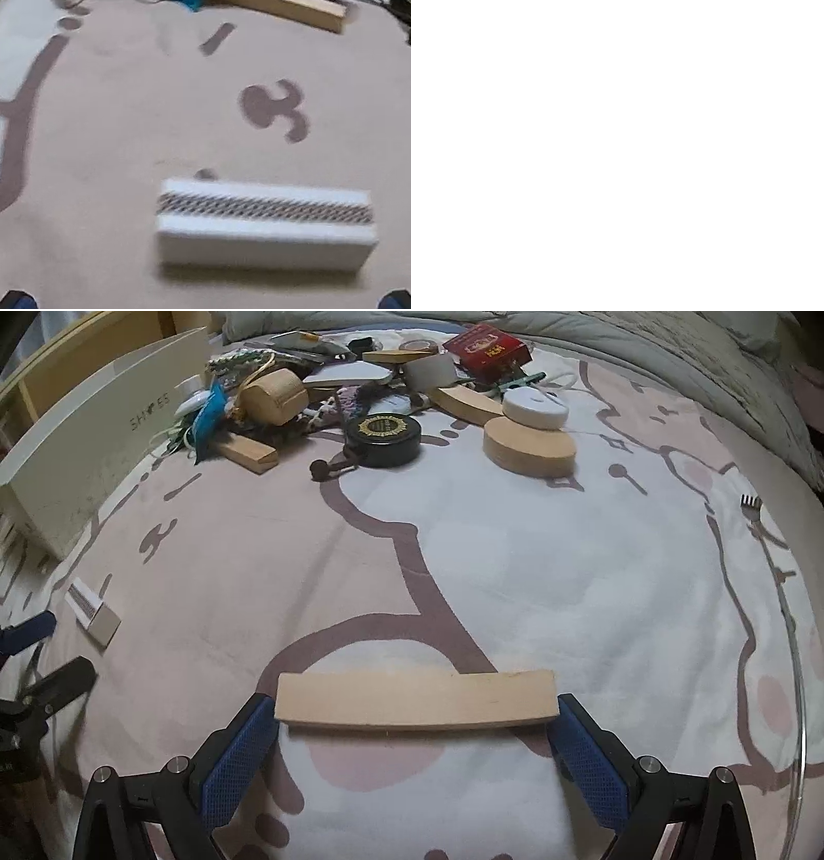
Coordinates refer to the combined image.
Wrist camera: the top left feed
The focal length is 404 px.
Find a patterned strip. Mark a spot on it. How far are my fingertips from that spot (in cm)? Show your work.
Where the fingertips would meet: at (204, 285), depth ≈ 13.1 cm
Patterned strip: at (265, 209), depth ≈ 11.7 cm
Forward = object depth − fingertip depth = 11.7 − 13.1 = -1.4 cm
Right of the fingertips ≈ 1.8 cm
Down from the fingertips ≈ -2.6 cm
Total distance = √(forward² + right² + down²) = √((-1.4)² + 1.8² + (-2.6)²) = 3.5 cm
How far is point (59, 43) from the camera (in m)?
0.193
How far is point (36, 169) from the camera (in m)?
0.142
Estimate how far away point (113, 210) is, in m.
0.135
